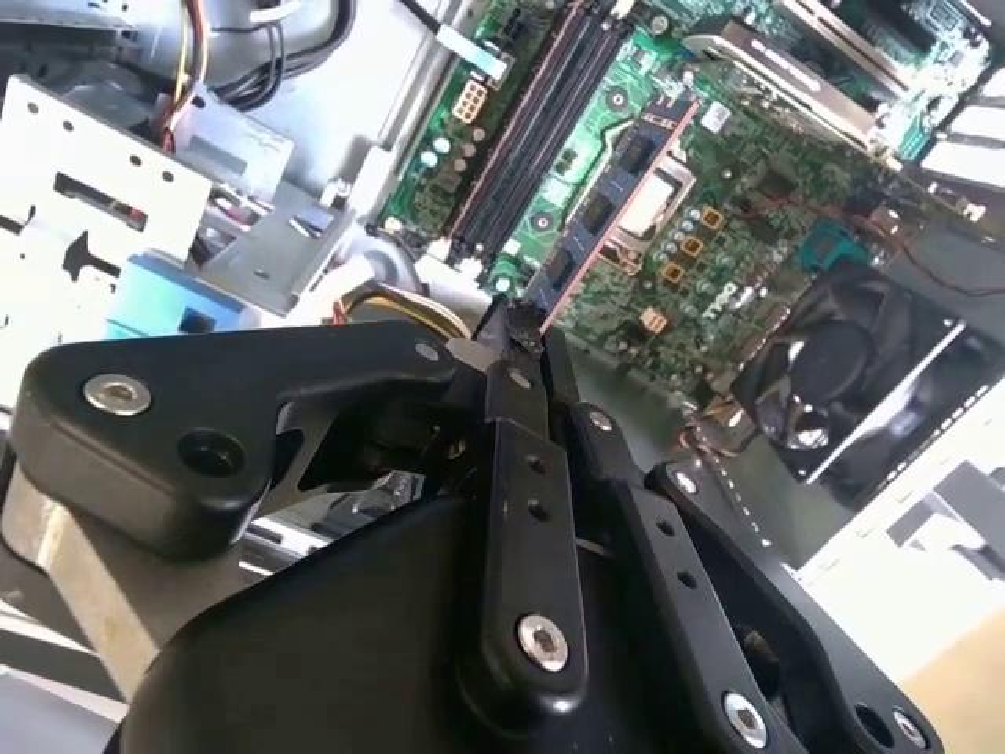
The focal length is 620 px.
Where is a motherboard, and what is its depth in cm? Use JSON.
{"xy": [807, 118], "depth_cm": 27.4}
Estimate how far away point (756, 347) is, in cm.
39.9
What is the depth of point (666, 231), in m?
0.36
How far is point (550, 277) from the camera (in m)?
0.16
